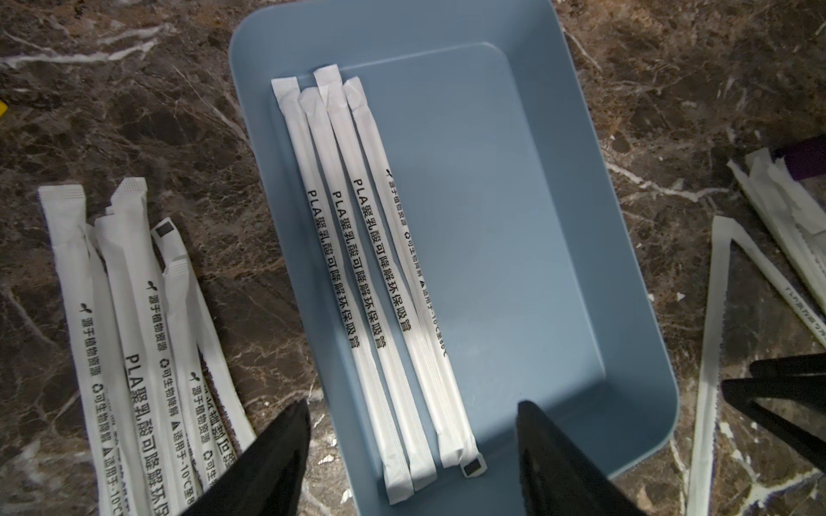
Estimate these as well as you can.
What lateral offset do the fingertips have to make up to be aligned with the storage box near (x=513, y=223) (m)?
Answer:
Right: 0.074 m
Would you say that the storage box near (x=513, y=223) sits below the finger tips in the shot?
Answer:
No
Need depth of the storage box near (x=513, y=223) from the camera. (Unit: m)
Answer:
About 0.199 m
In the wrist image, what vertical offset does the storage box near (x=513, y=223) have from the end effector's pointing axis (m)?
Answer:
Up: 0.014 m
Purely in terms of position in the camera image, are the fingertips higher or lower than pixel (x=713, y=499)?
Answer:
Higher
